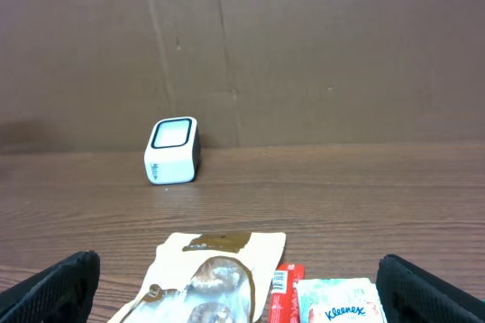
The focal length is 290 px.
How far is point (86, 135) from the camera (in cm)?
75.4
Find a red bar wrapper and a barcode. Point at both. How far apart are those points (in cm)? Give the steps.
Red bar wrapper: pixel (284, 309), depth: about 27.0 cm
Barcode: pixel (280, 274), depth: about 30.8 cm
Offset across the image: about 1.8 cm
Depth offset = 30.8 - 27.0 = 3.8 cm
Distance = sqrt(offset across the image^2 + depth offset^2) = sqrt(1.8^2 + 3.8^2) = 4.2 cm
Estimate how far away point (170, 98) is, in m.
0.653
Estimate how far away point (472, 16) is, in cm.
47.0
